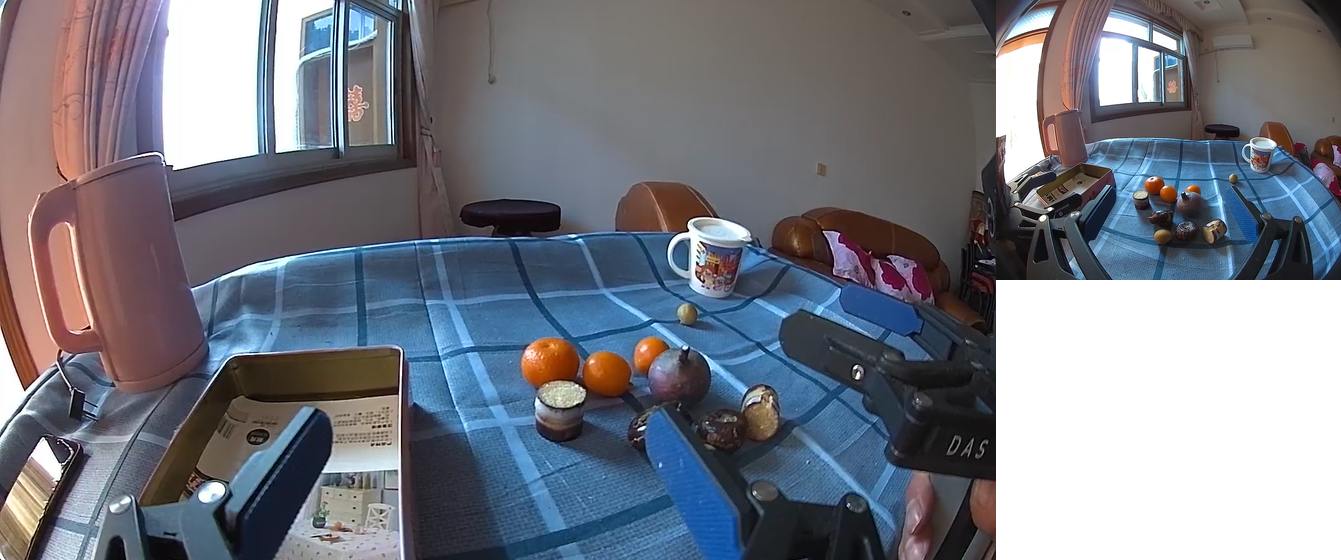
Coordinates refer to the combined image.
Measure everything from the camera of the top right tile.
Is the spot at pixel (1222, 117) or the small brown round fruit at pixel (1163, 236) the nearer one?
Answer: small brown round fruit at pixel (1163, 236)
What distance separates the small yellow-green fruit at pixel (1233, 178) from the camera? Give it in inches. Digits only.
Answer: 12.9
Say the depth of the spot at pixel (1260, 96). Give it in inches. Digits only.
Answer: 71.2
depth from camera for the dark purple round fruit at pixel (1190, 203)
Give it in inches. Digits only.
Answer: 8.6
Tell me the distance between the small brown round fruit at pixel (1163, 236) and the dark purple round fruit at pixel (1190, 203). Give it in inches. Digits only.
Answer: 3.0
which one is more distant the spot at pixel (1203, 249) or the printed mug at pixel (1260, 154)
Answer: printed mug at pixel (1260, 154)
